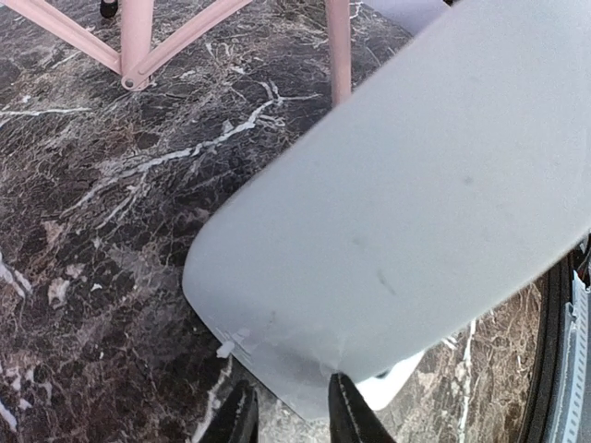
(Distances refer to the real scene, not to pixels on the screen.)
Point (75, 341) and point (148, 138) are 0.134 m apart.
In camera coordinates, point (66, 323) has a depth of 0.127 m.
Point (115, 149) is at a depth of 0.181 m.
